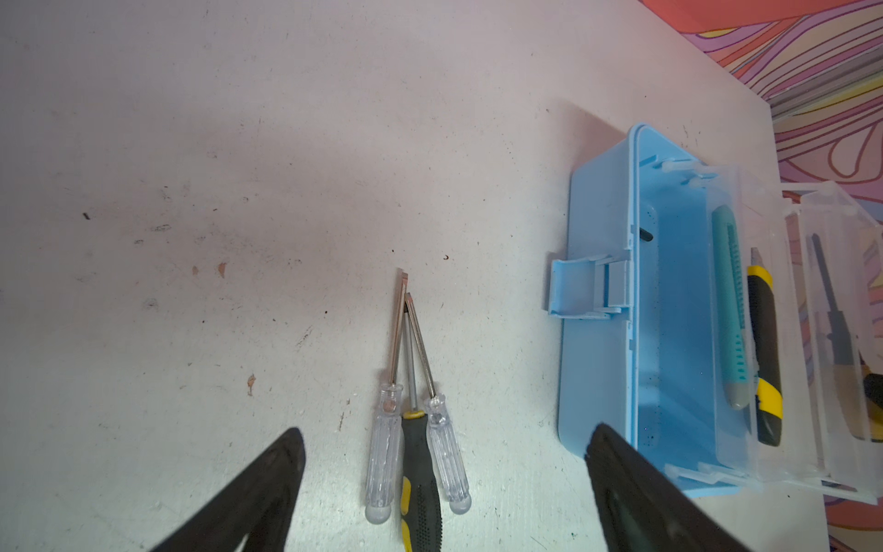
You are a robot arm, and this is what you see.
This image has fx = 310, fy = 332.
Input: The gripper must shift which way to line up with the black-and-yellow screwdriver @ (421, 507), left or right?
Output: Confirmed: left.
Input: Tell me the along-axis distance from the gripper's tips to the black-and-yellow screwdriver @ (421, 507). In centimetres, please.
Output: Something like 4.6 cm.
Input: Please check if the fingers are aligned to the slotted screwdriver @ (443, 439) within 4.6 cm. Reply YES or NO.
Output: NO
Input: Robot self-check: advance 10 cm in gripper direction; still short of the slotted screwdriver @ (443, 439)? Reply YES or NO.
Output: NO
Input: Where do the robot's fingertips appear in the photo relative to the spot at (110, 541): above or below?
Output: The robot's fingertips appear above the spot at (110, 541) in the photo.
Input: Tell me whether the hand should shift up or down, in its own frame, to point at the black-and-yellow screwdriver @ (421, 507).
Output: Move down.
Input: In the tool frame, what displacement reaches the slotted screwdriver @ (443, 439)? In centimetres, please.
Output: It's 0.1 cm right, 10.5 cm down and 8.0 cm forward in the gripper's frame.
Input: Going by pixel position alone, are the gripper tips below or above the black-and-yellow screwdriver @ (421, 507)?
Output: In the photo, the gripper tips are above the black-and-yellow screwdriver @ (421, 507).
